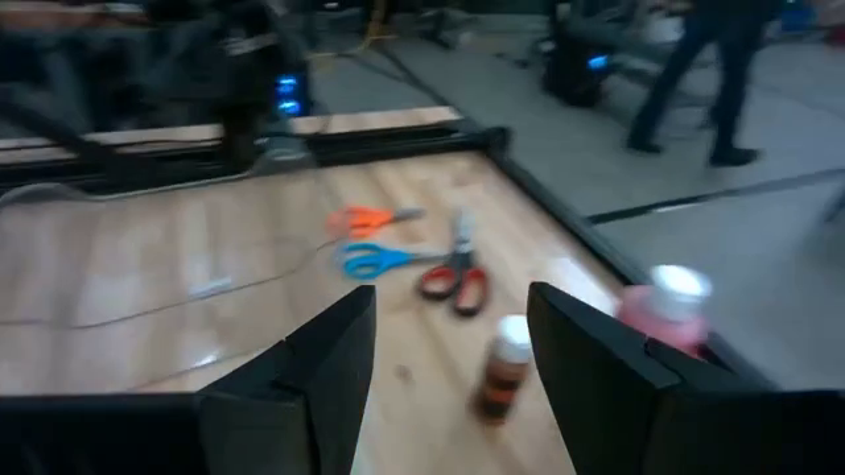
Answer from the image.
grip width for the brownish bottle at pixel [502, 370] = 30 millimetres
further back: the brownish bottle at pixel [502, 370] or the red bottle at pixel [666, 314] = the brownish bottle
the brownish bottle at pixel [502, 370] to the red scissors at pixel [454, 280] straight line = 165 millimetres
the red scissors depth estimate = 459 millimetres
